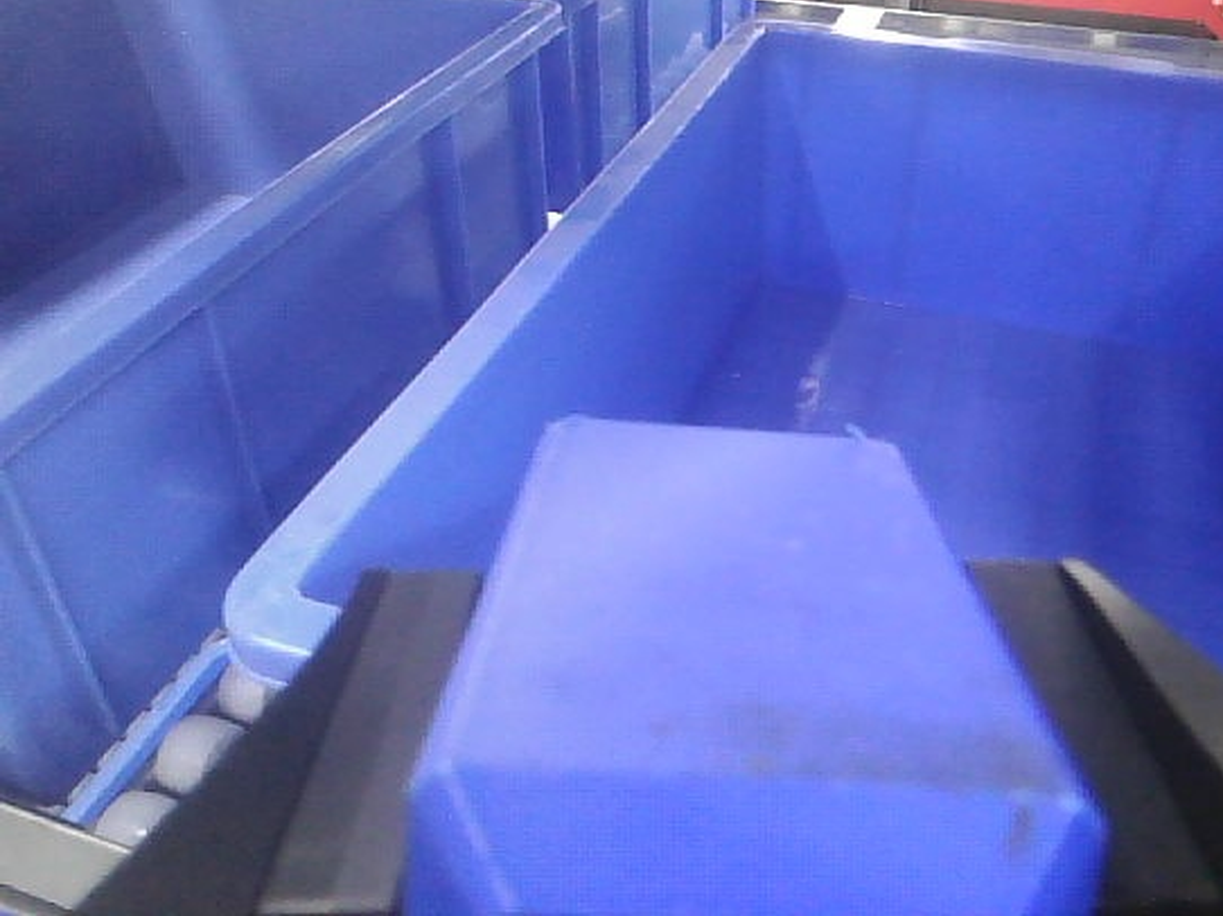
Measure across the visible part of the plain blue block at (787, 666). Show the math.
Physical size ~ 3.8 cm
Edge pixels: (456, 666), (1012, 666)
Size in the image = 1012 - 456 = 556 px
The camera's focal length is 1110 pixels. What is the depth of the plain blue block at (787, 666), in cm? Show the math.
Depth = focal length * physical size / size in the image = 1110 * 3.8 / 556 = 7.6 cm
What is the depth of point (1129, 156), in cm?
60.7
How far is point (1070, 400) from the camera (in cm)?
61.4
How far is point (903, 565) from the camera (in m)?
0.089
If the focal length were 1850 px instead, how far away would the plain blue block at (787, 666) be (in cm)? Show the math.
Depth = focal length * physical size / size in the image = 1850 * 3.8 / 556 = 12.6 cm
